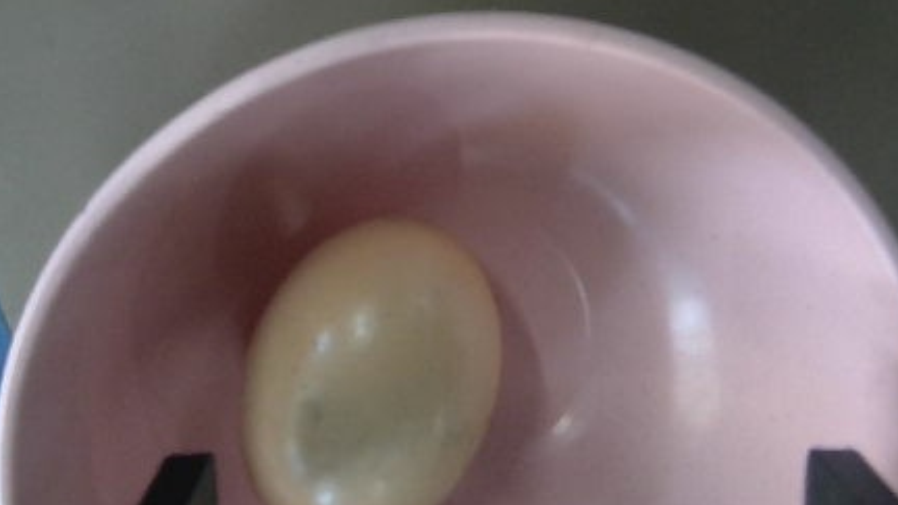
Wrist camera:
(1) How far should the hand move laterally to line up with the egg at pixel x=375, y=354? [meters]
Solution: left: 0.021
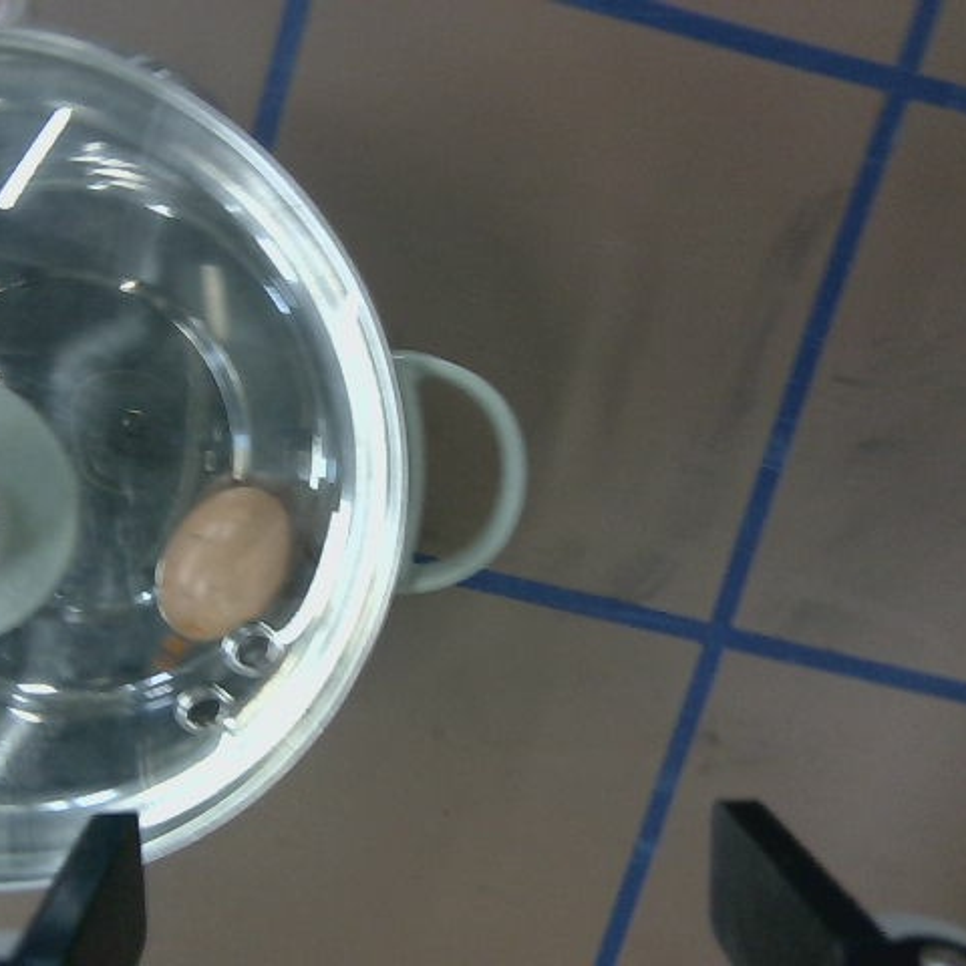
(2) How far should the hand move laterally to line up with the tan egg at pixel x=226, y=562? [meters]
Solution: left: 0.052
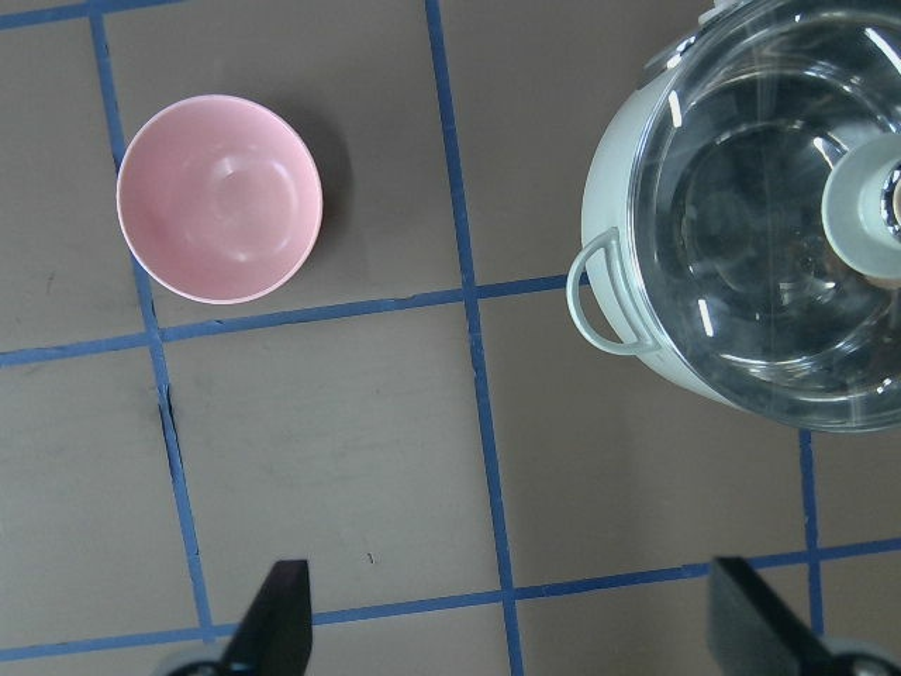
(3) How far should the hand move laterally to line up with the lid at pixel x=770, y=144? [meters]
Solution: right: 0.197
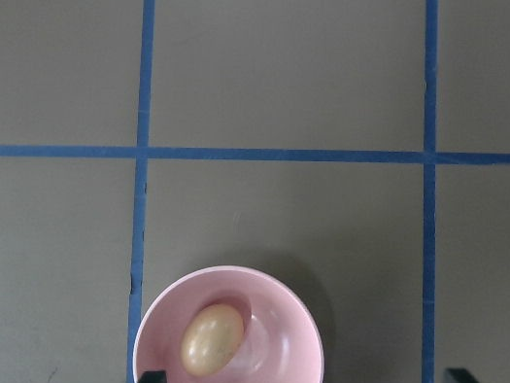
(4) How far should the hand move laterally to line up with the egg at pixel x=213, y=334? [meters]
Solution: left: 0.054
